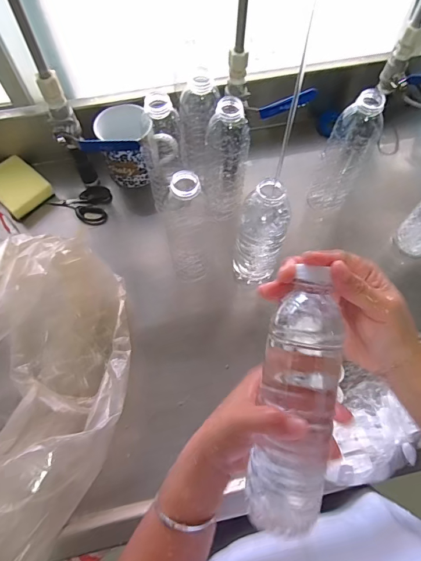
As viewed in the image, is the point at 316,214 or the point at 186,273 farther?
the point at 316,214

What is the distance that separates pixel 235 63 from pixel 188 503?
0.52m

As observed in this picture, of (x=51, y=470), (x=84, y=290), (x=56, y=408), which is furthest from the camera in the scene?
(x=84, y=290)

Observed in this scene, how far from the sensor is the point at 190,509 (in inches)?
12.24

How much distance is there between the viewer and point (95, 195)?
2.151 ft

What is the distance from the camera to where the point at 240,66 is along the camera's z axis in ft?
1.67

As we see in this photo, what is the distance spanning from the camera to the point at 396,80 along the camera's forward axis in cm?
56.5

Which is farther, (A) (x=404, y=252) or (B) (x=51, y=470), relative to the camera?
(A) (x=404, y=252)

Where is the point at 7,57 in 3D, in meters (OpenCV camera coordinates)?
(-0.321, -0.353, 0.593)

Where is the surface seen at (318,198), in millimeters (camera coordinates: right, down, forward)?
(182, -139, 634)

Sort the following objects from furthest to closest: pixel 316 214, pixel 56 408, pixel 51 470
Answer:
pixel 316 214
pixel 56 408
pixel 51 470

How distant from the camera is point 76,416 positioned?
47.0cm

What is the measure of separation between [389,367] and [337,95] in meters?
0.58

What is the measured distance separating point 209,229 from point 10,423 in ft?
1.22

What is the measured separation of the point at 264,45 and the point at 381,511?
0.71m

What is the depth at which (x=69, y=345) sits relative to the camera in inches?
20.42

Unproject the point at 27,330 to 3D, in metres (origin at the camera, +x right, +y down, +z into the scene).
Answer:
(-0.255, 0.070, 0.523)

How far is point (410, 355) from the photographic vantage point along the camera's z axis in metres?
0.31

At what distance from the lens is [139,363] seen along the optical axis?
1.831 ft

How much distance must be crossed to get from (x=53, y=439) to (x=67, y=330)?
175 mm

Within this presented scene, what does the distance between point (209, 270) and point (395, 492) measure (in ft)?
1.96

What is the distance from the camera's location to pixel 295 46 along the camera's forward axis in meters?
0.65
